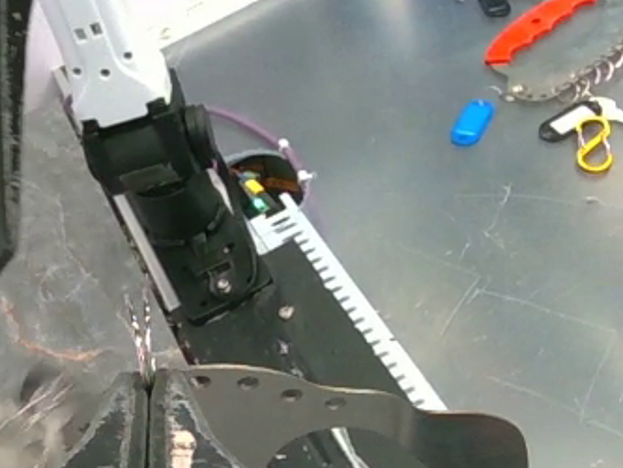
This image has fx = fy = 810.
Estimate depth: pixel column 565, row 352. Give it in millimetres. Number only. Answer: 535
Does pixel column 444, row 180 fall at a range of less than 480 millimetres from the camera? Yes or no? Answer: no
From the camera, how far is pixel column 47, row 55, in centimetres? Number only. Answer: 82.0
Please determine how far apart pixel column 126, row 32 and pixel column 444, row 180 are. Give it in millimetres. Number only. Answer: 274
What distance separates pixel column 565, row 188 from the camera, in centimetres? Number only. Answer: 62.3
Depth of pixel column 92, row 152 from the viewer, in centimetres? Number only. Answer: 53.8
